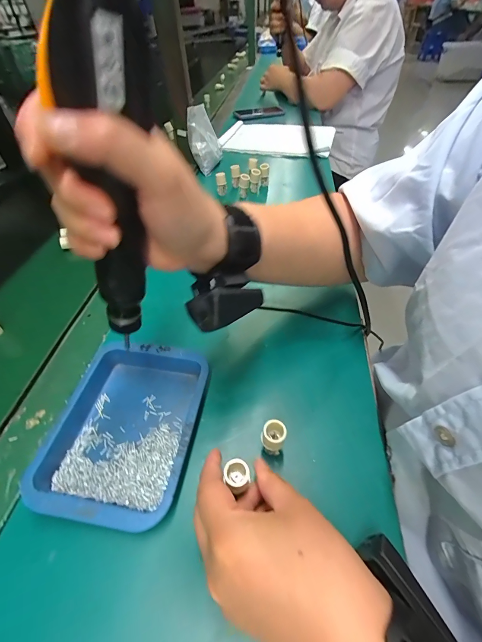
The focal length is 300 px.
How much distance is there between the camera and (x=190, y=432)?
0.26 metres

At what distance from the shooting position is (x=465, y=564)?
185 mm

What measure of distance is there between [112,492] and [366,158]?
138.1 cm

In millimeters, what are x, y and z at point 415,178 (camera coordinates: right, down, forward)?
(141, -115, 239)

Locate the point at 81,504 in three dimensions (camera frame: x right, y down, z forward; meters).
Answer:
(-0.118, 0.136, 0.220)

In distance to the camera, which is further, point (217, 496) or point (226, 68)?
point (226, 68)

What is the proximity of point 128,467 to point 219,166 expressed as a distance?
0.68 meters

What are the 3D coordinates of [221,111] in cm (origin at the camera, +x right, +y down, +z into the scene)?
(-6.9, -75.2, 106.1)

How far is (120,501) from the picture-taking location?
0.23 meters

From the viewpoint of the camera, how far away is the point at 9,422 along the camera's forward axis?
0.946ft

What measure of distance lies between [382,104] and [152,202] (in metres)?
1.27

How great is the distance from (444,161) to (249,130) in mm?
800

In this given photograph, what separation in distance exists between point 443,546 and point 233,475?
15.4cm

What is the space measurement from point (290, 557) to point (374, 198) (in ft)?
0.95

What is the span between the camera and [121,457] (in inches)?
10.25

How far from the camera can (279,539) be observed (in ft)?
0.53

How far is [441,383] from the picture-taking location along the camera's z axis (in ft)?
0.58

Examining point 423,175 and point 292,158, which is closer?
point 423,175

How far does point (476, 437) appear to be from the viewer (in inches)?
6.06

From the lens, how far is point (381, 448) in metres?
0.28

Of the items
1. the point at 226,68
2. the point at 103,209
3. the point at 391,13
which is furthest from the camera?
the point at 226,68

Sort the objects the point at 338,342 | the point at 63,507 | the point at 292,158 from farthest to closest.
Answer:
the point at 292,158 → the point at 338,342 → the point at 63,507

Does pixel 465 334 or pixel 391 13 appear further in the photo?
pixel 391 13
